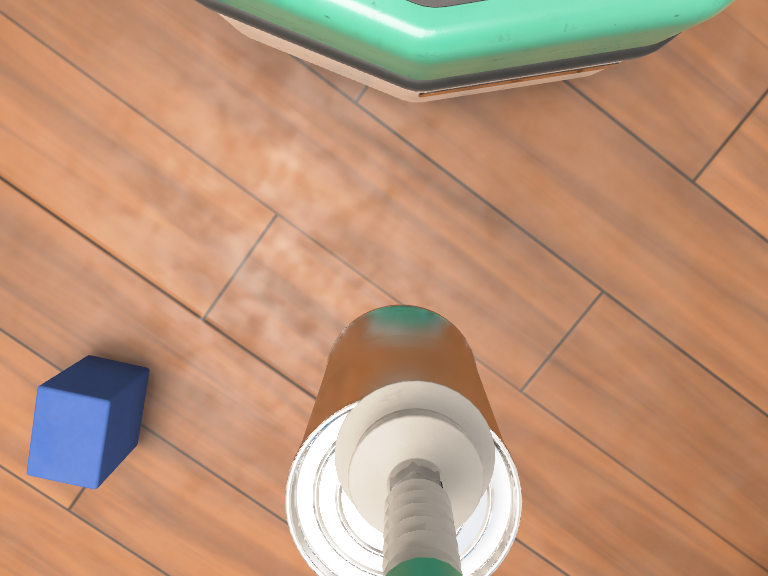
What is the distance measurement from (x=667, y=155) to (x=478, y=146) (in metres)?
0.164

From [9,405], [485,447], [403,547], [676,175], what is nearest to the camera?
[403,547]

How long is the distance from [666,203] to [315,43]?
0.347 m

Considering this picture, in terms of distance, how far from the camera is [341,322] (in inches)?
23.93

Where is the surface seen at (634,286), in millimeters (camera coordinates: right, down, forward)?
(226, -1, 596)

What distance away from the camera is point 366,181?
1.914 ft

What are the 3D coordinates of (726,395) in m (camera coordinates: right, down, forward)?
(0.317, 0.100, 0.614)

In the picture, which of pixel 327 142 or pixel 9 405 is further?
pixel 9 405

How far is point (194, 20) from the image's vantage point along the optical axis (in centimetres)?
56.1

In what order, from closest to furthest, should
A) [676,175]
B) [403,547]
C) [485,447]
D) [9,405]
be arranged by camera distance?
[403,547] → [485,447] → [676,175] → [9,405]

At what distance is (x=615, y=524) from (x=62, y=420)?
0.509 m

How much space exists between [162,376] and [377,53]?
39.6cm

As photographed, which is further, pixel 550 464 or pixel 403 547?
pixel 550 464

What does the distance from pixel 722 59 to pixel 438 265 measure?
0.295 m

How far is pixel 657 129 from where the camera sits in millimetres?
571

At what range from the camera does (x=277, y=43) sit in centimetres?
48.7

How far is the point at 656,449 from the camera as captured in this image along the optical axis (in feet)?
2.050

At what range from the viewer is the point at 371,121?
0.574 m

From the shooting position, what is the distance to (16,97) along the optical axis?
22.67 inches

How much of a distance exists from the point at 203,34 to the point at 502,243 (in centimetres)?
31.4

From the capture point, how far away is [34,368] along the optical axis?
62.2 cm

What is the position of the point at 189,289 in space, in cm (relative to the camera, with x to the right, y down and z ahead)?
(-17.8, 0.1, 60.5)

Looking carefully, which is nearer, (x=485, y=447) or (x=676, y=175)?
(x=485, y=447)
